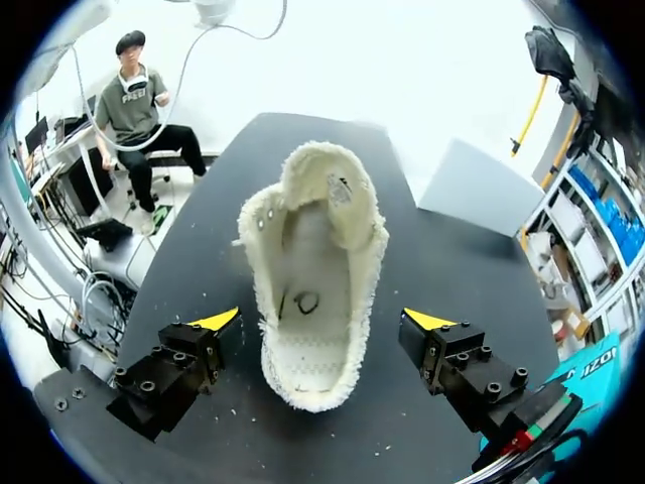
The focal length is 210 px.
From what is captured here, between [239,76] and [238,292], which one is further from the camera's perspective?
[239,76]

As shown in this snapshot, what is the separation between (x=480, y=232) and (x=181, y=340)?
45.4 cm

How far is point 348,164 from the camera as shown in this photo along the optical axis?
0.138 meters

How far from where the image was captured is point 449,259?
0.272 m

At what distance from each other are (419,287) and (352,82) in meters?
1.398

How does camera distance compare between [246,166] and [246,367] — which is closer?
[246,367]

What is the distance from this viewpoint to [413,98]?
113.8 centimetres

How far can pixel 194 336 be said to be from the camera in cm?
6.7

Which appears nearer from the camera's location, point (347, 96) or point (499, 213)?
point (499, 213)

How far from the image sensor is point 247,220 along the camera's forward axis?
0.417ft

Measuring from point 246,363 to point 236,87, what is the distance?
160.1 centimetres

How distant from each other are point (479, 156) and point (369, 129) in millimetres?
392

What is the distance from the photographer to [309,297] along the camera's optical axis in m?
0.192

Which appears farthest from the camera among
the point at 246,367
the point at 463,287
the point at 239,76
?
the point at 239,76

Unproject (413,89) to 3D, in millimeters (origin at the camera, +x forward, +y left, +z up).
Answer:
(1087, -610, 1017)

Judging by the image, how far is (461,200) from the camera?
1.024 feet

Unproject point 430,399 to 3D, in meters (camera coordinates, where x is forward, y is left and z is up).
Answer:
(0.143, -0.104, -0.155)

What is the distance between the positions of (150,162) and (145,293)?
2067 millimetres

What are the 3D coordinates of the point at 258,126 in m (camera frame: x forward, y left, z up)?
(0.475, 0.167, 0.289)

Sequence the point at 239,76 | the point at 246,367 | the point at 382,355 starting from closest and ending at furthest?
the point at 246,367
the point at 382,355
the point at 239,76

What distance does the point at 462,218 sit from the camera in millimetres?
341

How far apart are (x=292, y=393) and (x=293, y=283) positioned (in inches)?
4.23

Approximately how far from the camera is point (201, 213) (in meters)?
0.253
